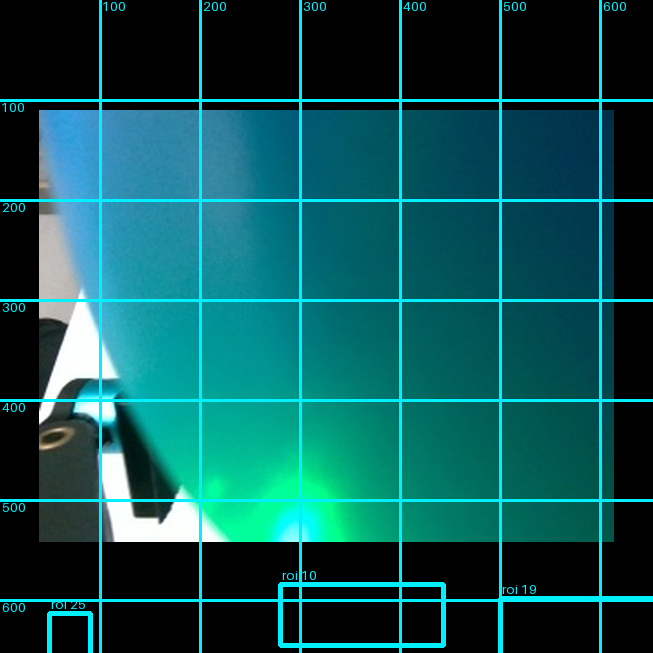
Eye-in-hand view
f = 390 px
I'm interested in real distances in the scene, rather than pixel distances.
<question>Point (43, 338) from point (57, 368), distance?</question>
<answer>~8.9 in</answer>
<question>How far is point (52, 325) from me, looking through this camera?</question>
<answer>~14.9 in</answer>
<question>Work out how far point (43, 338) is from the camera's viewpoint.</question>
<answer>~13.9 in</answer>
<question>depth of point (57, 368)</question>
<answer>~7.1 in</answer>
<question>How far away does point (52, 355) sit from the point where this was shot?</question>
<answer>~13.4 in</answer>
